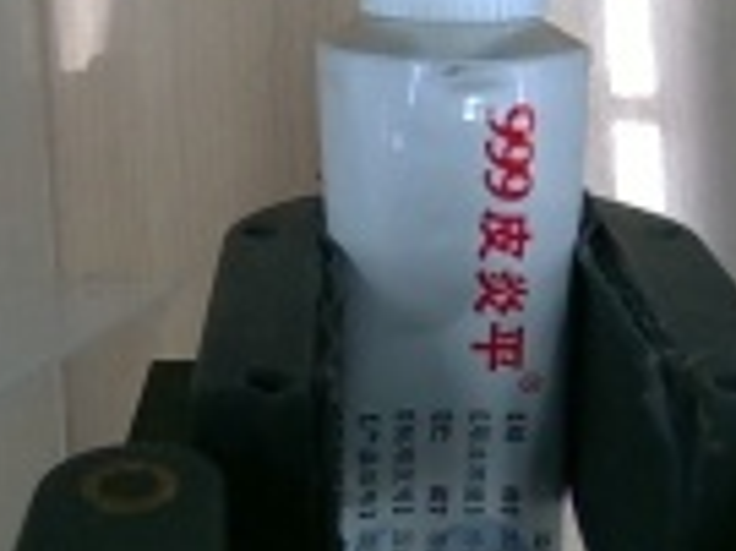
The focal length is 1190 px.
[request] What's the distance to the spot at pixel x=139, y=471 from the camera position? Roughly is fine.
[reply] 7 cm
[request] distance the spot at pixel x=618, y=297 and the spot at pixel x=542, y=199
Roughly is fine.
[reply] 1 cm
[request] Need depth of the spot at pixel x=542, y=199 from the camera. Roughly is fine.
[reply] 9 cm
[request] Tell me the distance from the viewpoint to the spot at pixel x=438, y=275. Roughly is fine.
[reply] 9 cm
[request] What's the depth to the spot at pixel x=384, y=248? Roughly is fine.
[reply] 9 cm
